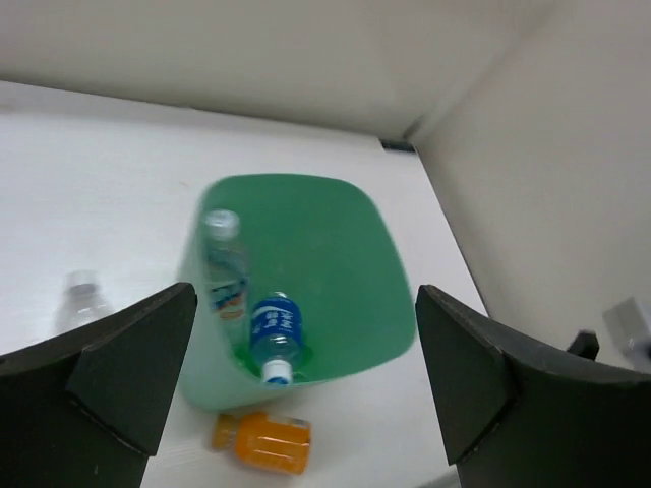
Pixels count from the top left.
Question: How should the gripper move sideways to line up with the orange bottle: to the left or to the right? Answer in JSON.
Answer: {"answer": "left"}

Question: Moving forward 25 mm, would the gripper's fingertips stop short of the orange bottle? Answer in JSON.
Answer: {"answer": true}

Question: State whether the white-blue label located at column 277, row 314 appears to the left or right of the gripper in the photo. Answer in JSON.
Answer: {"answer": "left"}

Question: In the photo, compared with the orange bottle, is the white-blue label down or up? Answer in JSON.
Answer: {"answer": "up"}

